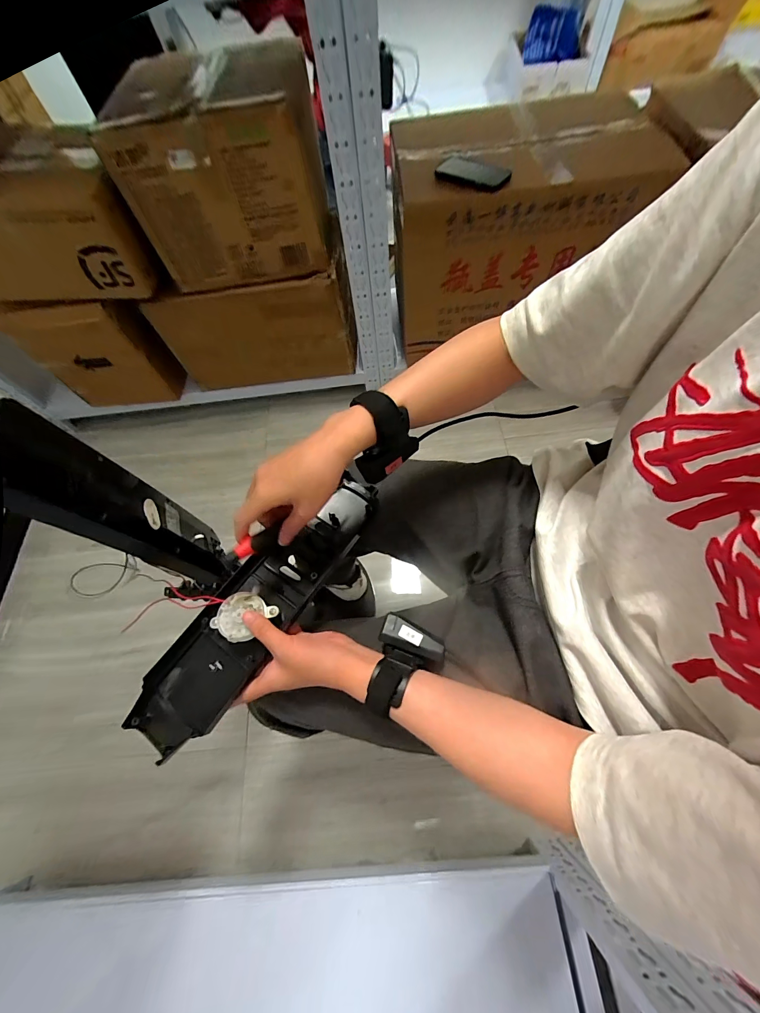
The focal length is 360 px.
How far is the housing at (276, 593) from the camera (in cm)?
42.0
